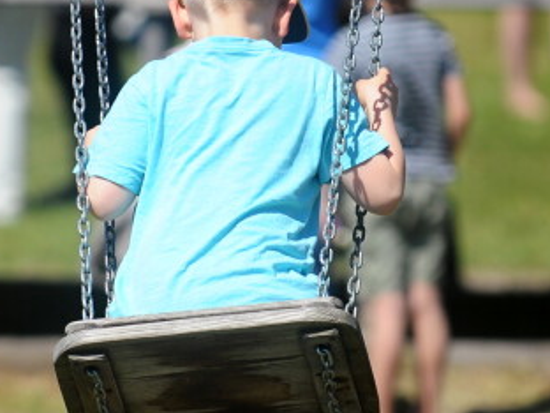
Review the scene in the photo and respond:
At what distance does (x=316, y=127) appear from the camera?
7.83 metres

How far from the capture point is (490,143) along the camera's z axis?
2952 cm

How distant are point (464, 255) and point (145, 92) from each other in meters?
14.7

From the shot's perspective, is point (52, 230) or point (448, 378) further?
point (52, 230)

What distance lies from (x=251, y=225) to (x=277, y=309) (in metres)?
0.50

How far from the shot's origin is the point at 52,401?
1627 centimetres

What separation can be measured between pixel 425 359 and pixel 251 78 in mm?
7224

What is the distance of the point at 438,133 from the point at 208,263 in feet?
23.5

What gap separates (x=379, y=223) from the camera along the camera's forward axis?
14.9m

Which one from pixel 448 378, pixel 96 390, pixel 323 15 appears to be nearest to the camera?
pixel 96 390

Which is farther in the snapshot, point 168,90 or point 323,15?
point 323,15

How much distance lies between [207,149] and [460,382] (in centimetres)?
912

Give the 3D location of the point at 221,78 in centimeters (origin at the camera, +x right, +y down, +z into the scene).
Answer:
(-10, -23, 780)

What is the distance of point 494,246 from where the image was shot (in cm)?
2279

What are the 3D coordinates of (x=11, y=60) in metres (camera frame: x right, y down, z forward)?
(-1.37, -0.76, 22.60)

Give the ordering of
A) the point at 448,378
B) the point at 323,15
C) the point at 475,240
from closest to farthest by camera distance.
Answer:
the point at 323,15 → the point at 448,378 → the point at 475,240

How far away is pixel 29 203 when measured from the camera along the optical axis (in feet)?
82.7

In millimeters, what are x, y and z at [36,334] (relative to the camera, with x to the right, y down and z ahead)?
(-1023, 547, 18582)

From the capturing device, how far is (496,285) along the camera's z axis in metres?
20.8

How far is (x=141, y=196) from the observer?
790 centimetres

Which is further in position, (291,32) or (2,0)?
(2,0)

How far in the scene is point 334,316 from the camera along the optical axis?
716cm

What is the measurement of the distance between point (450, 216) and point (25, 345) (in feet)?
7.13
